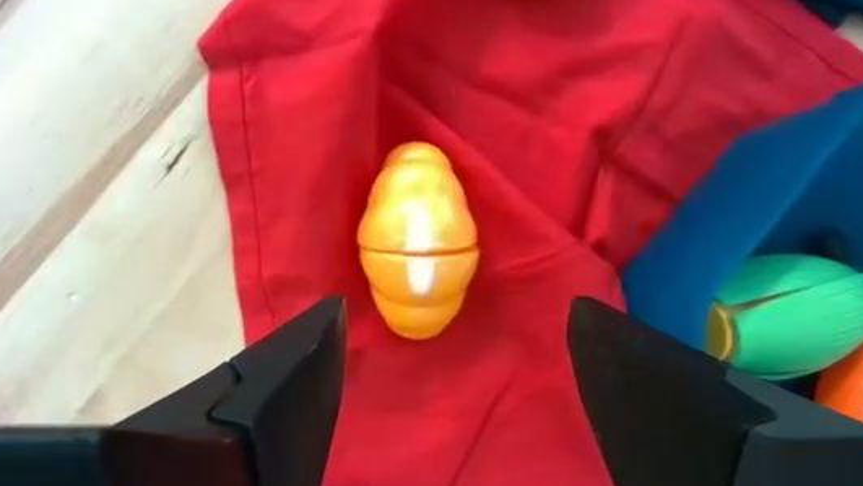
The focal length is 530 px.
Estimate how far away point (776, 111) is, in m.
0.235
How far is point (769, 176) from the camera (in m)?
0.183
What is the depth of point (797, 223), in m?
0.239
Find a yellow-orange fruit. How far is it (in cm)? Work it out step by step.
Location: (418, 233)
Opposite edges: (388, 158), (446, 326)
Size in the image = √((446 - 388)² + (326 - 158)²) = 178 px
Real size ≈ 6.4 cm
Depth = focal length × real size / size in the image = 530 × 6.4 / 178 = 19.1 cm
